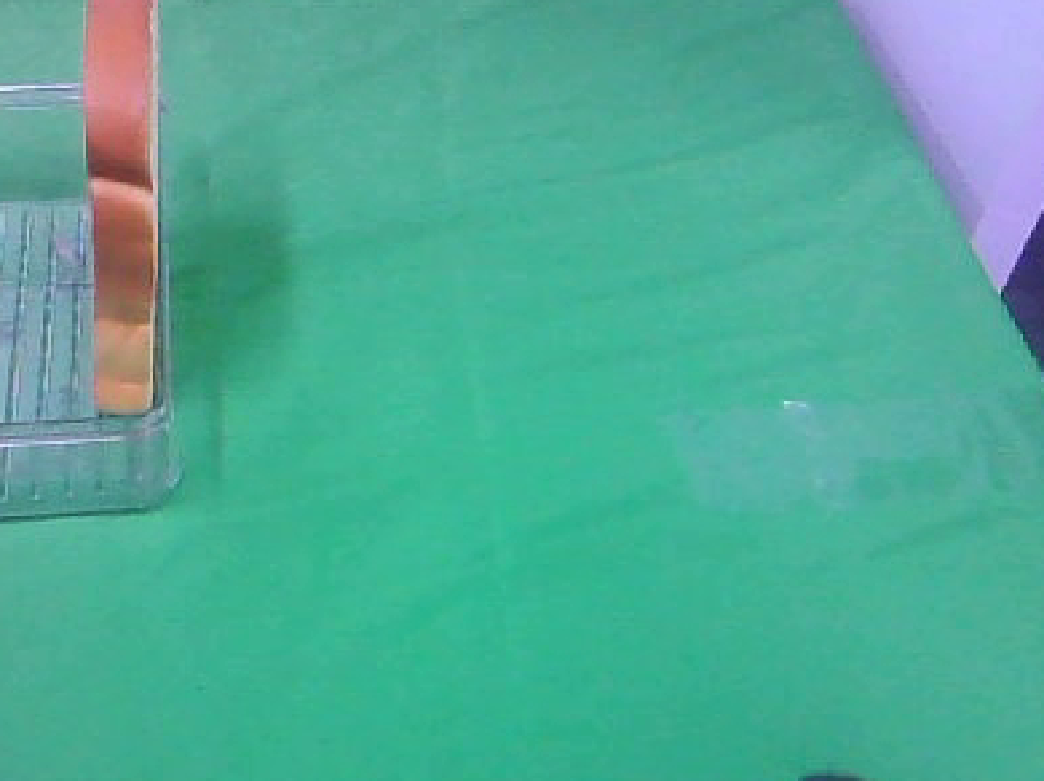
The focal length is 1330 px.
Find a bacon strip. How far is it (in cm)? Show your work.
Position in the image: (105, 105)
Endpoints: (89, 183), (156, 183)
Apparent size = 156 - 89 = 67 px
Real size ≈ 2.0 cm
Distance from the camera = focal length × real size / apparent size = 1330 × 2.0 / 67 = 39.7 cm
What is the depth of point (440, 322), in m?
0.52
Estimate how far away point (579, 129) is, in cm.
60.0
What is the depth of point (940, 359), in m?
0.51
